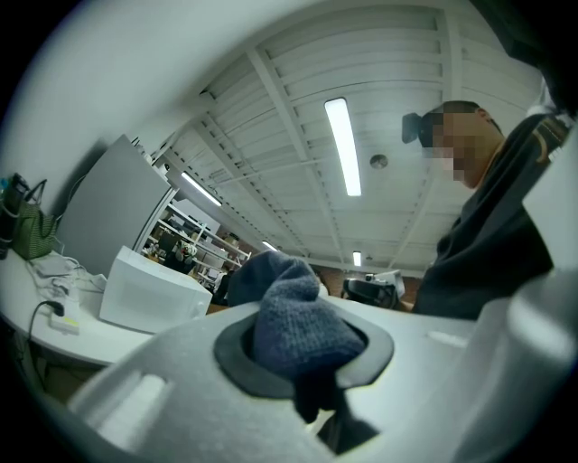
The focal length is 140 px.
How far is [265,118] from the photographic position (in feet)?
4.70

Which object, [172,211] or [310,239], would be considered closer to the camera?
[172,211]

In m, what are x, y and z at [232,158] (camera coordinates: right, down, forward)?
(-1.138, -1.322, 2.202)

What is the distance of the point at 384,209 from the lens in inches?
86.18

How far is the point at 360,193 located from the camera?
1.55m

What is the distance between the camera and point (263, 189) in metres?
2.79

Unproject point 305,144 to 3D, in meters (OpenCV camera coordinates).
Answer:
(0.142, -1.097, 1.554)

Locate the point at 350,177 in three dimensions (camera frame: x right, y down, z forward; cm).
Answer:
(63.2, -59.5, 140.8)

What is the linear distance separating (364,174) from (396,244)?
230.8cm

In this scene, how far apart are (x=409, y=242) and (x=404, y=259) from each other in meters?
1.05

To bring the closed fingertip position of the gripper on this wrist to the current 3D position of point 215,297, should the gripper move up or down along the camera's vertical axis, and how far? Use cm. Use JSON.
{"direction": "down", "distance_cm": 133.8}

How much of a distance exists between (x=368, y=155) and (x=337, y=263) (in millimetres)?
4094

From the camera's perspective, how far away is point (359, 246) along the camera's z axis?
3.66 metres

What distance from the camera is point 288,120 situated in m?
1.24

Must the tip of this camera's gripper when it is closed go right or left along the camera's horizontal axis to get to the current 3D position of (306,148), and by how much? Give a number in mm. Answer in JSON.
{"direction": "right", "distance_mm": 146}

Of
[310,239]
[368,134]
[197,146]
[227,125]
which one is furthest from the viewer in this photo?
[310,239]

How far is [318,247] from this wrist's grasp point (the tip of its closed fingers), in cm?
465.6

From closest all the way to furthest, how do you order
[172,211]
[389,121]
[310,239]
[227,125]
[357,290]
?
[357,290] → [389,121] → [227,125] → [172,211] → [310,239]

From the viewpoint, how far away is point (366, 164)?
161.6 cm

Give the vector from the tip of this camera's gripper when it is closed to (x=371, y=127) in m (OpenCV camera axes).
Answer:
(0.856, -1.216, 1.075)

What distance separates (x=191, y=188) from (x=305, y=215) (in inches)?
121.47

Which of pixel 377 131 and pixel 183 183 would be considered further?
pixel 183 183

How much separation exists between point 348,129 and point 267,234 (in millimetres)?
4447

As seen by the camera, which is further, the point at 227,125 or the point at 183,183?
the point at 183,183

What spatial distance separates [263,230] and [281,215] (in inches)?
60.51

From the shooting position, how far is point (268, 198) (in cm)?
300.9

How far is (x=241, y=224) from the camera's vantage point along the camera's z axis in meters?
4.55
